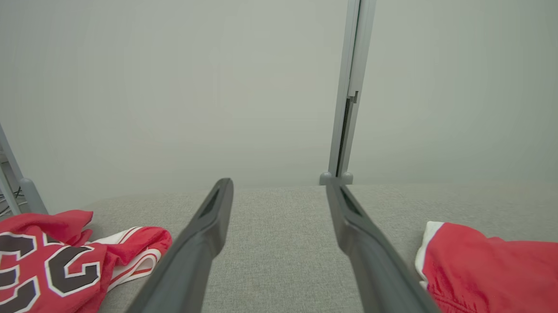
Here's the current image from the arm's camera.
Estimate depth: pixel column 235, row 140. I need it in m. 0.732 meters
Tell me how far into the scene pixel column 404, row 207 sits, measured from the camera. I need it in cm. 37.3 centimeters
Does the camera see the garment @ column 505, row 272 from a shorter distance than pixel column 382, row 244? no
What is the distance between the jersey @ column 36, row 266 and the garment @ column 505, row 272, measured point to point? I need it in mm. 414 millimeters
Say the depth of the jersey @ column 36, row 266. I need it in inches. 7.2 inches
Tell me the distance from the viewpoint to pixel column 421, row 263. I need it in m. 0.215 meters
